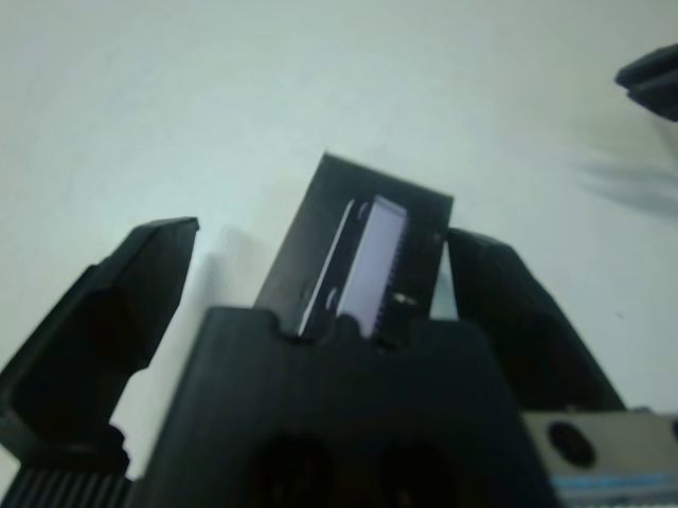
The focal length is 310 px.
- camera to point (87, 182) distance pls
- About 13.7 cm from the camera.
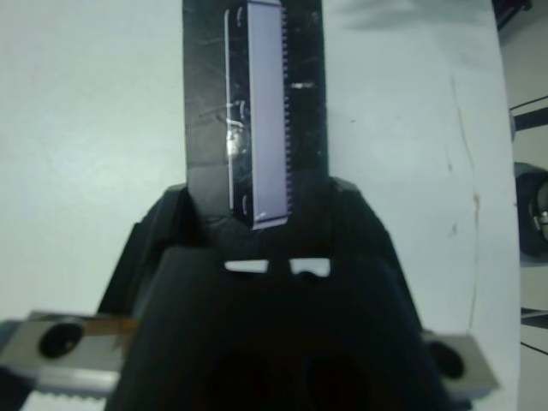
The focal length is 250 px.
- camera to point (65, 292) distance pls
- About 16.1 cm from the camera.
